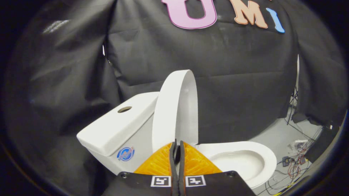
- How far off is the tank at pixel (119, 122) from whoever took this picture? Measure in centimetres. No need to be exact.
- The camera sees the tank at pixel (119, 122) at a depth of 24cm.
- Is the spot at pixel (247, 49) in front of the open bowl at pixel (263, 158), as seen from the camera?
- no
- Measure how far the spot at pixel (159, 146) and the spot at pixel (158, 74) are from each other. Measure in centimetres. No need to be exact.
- The Euclidean distance from the spot at pixel (159, 146) to the spot at pixel (158, 74) measures 54cm.
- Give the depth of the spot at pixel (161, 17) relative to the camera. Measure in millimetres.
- The spot at pixel (161, 17) lies at roughly 513mm from the camera.
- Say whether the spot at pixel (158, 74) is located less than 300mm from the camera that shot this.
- no
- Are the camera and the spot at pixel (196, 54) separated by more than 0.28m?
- yes
